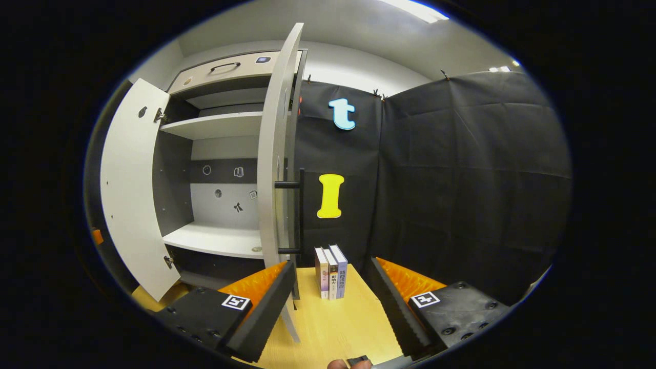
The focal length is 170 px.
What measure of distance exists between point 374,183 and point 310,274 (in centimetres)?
77.1

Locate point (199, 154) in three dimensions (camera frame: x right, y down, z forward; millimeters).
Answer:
(-613, -184, 581)

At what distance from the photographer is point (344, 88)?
39.49 inches

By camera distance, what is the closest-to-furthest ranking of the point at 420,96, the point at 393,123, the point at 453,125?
the point at 453,125 → the point at 420,96 → the point at 393,123

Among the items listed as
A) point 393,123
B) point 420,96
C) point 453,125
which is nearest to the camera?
point 453,125

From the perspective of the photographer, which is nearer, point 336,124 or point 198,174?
point 198,174

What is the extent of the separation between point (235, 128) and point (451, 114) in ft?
3.202

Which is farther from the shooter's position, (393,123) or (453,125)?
(393,123)

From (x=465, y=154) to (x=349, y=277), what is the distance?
2.929ft

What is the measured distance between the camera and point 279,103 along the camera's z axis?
150mm

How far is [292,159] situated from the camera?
384 millimetres

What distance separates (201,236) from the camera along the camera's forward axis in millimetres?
466

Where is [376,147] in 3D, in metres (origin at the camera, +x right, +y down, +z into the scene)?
(0.329, -0.327, 1.075)

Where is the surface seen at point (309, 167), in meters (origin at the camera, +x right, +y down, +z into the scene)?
(-0.120, -0.150, 1.001)

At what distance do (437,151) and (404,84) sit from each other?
3.819 feet

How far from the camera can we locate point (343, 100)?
0.997 metres

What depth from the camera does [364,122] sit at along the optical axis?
41.16 inches

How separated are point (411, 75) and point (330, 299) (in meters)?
2.361

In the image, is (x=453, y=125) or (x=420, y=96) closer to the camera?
(x=453, y=125)

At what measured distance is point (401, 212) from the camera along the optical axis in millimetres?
907

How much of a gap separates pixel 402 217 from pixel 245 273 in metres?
0.901

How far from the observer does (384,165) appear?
1049 mm

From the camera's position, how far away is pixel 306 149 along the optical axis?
983 mm
